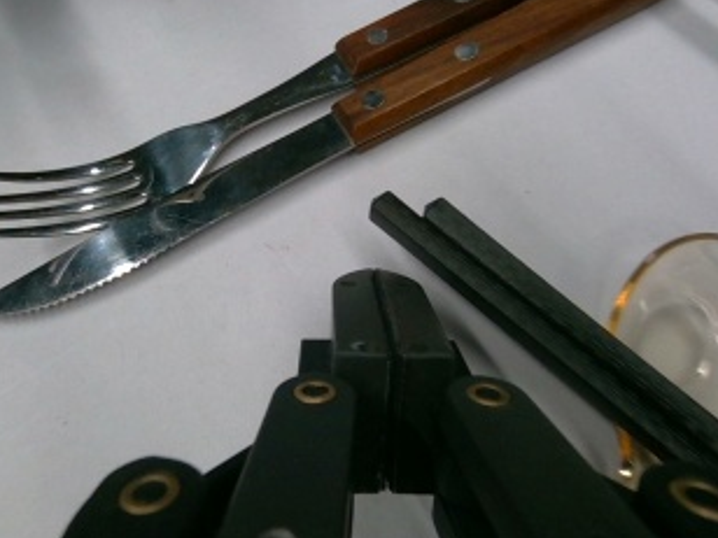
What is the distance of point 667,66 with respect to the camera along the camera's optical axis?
0.447ft

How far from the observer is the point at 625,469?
96mm

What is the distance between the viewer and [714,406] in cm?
10.1

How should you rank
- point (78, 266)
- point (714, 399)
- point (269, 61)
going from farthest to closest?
1. point (269, 61)
2. point (78, 266)
3. point (714, 399)

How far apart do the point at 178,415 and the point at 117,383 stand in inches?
0.70

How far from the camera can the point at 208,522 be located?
0.177ft

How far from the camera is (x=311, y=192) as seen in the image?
0.13 metres

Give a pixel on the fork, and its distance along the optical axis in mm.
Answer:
(117, 178), 135 mm

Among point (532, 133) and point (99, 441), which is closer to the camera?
point (99, 441)

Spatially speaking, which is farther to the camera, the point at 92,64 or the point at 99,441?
the point at 92,64

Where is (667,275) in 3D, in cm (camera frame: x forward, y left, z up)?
(11.3, -6.6, -0.2)

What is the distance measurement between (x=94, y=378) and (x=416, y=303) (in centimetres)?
7.8

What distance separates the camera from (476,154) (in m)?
0.13

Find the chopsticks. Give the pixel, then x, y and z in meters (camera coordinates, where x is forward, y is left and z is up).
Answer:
(528, 317), at (0.099, -0.032, -0.009)

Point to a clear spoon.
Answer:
[702,317]

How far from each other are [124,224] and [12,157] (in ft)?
0.18

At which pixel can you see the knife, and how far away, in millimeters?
(178, 227), 124 millimeters

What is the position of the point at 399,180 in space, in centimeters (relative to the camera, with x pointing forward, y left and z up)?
(13.0, -1.0, 2.2)

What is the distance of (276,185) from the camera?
126mm

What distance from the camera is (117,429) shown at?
0.11 m

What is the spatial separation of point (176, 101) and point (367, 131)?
63 millimetres
